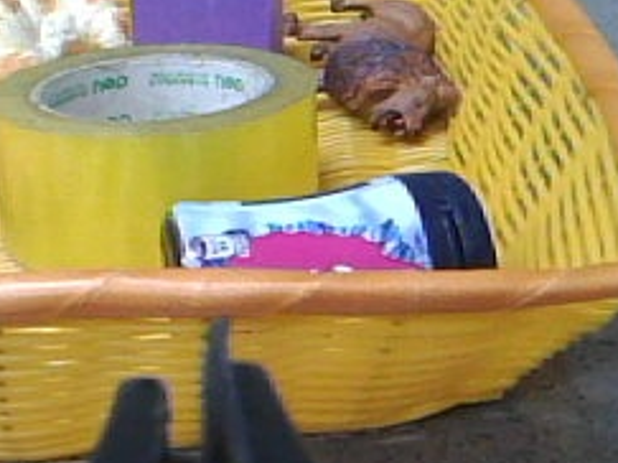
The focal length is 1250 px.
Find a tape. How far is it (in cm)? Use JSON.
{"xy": [151, 153], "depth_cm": 37.0}
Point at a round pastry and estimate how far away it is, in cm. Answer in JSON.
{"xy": [24, 26], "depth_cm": 54.0}
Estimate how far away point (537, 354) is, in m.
0.281
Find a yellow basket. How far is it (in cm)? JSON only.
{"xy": [31, 365], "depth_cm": 27.2}
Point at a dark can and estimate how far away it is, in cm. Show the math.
Location: (334, 227)
Opposite edges: (168, 226), (489, 219)
Size in pixels = √((489 - 168)² + (226 - 219)²) = 321 px
True size ≈ 7.9 cm
Depth = focal length × true size / size in pixels = 1250 × 7.9 / 321 = 30.8 cm
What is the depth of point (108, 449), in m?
0.097
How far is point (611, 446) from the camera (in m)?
0.298
